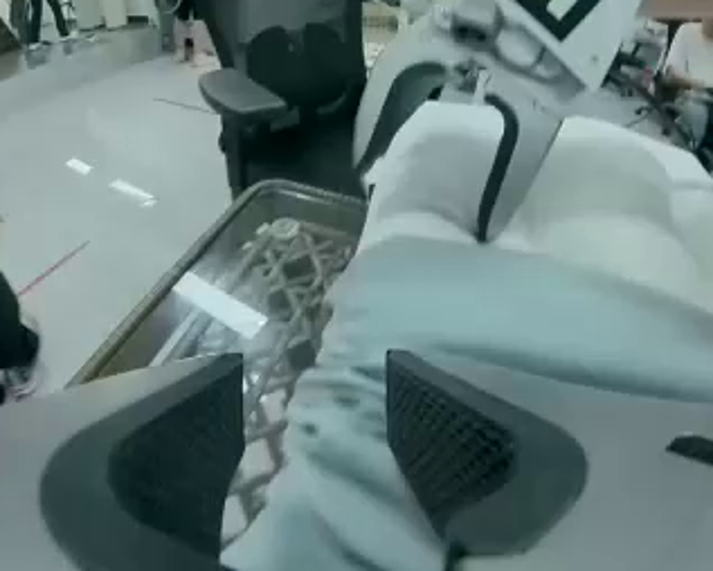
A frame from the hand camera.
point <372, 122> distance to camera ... 0.205 m
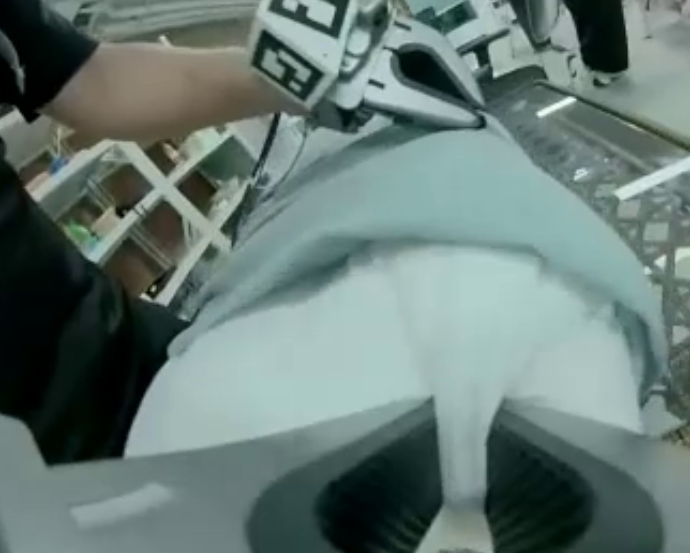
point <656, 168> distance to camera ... 0.204 m
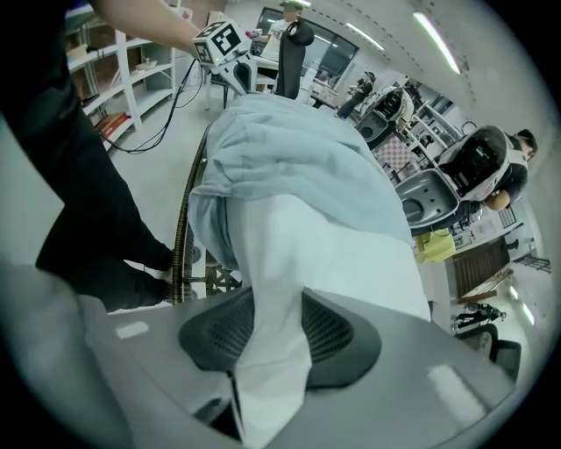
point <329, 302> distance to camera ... 0.077 m
